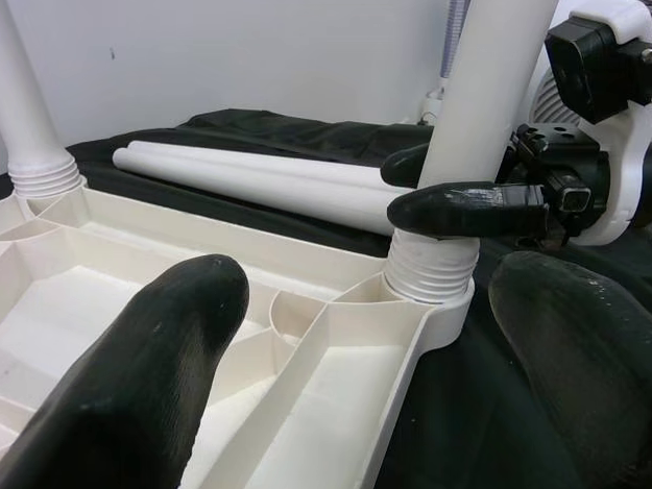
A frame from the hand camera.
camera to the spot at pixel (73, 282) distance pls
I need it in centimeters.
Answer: 33.6
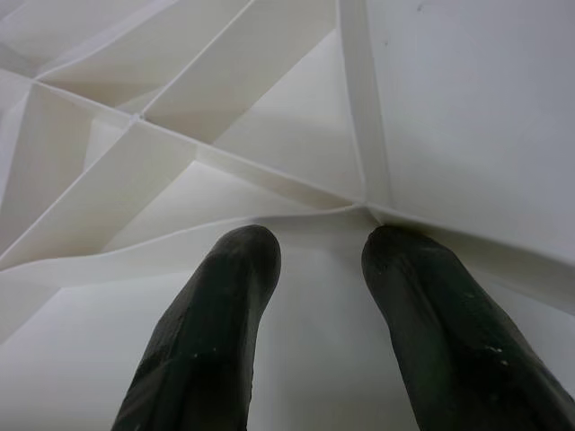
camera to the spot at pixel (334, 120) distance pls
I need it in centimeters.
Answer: 13.5
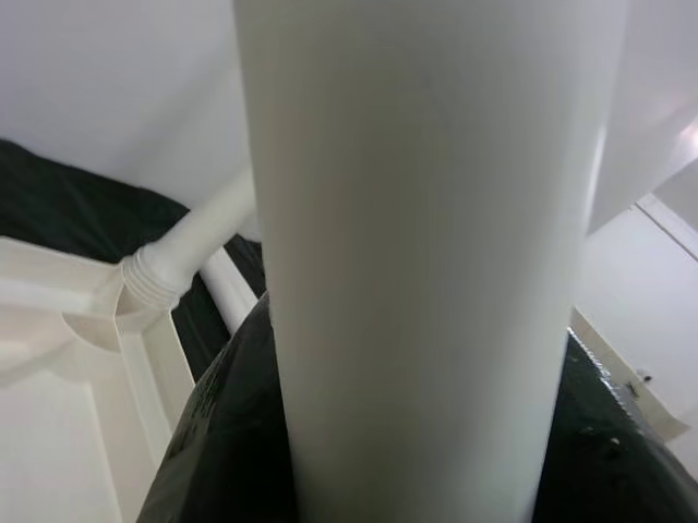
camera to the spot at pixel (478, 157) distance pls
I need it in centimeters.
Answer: 4.6
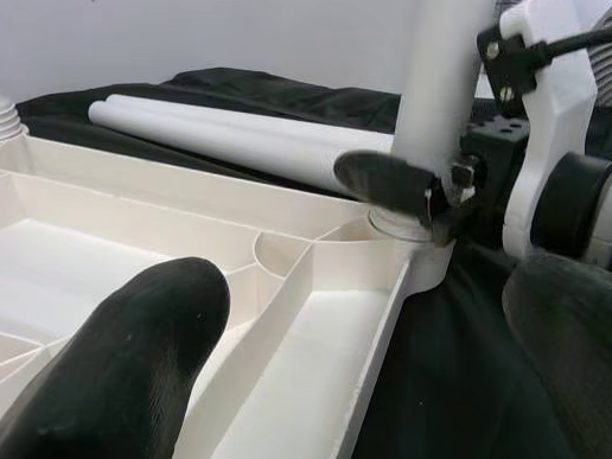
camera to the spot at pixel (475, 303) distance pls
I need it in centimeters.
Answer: 29.0
